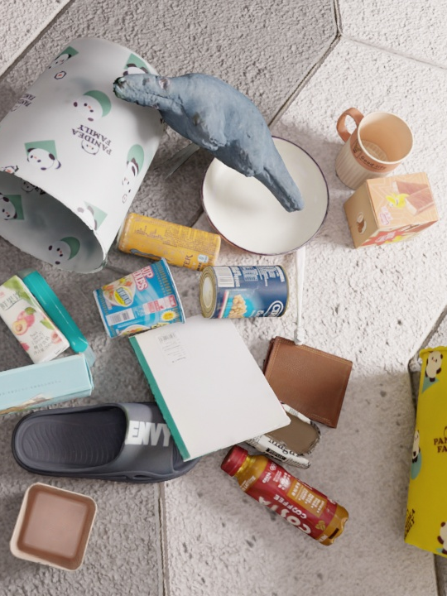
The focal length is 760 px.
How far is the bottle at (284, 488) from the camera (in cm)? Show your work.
Opposite edges: (226, 454), (342, 532)
True size ≈ 18.8 cm
Size in the image = √((342 - 226)² + (532 - 454)²) = 140 px
Distance from the camera = focal length × true size / size in the image = 760 × 18.8 / 140 = 102.1 cm
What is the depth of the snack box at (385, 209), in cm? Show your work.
Opposite edges: (345, 216), (434, 199)
True size ≈ 13.3 cm
Size in the image = √((434 - 345)² + (216 - 199)²) = 91 px
Distance from the camera = focal length × true size / size in the image = 760 × 13.3 / 91 = 111.1 cm
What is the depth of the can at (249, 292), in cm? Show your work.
Opposite edges: (199, 292), (288, 292)
True size ≈ 12.5 cm
Size in the image = 288 - 199 = 89 px
Distance from the camera = focal length × true size / size in the image = 760 × 12.5 / 89 = 106.7 cm
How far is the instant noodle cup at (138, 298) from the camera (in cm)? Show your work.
Opposite edges: (100, 316), (177, 289)
True size ≈ 11.3 cm
Size in the image = √((177 - 100)² + (316 - 289)²) = 82 px
Distance from the camera = focal length × true size / size in the image = 760 × 11.3 / 82 = 104.7 cm
